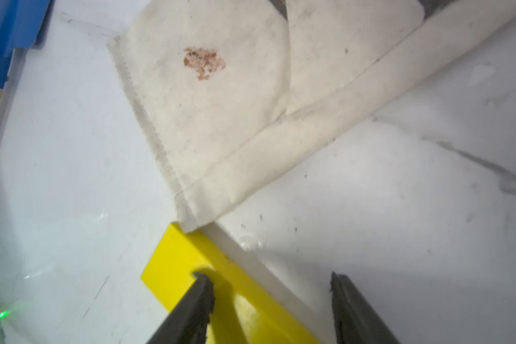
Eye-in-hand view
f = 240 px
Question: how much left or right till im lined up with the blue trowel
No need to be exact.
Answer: Left: 21 cm

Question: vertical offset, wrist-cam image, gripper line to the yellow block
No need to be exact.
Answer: Down: 1 cm

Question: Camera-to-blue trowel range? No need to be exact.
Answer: 19 cm

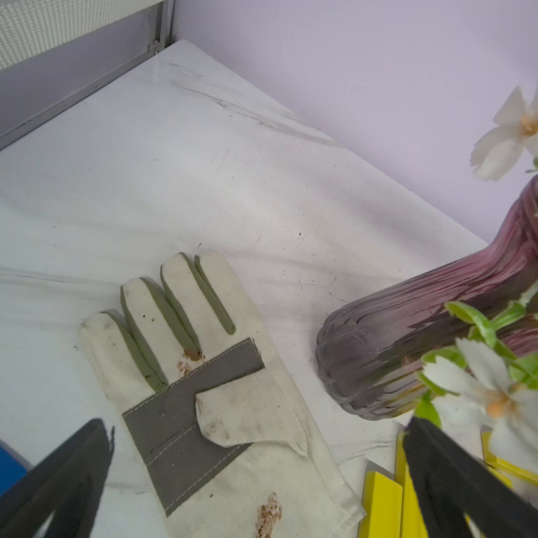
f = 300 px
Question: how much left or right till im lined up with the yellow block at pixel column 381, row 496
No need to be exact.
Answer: Right: 10 cm

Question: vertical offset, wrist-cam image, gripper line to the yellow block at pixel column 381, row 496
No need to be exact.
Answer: Down: 20 cm

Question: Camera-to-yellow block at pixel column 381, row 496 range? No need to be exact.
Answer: 26 cm

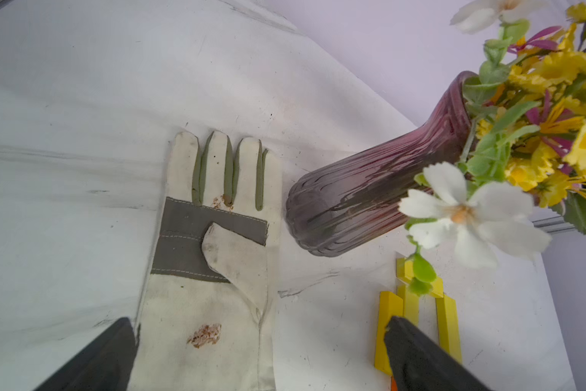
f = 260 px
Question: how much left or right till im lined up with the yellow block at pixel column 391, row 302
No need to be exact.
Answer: Right: 17 cm

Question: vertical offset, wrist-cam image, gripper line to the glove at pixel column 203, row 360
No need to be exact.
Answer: Down: 15 cm

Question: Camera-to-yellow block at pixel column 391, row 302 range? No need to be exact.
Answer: 35 cm

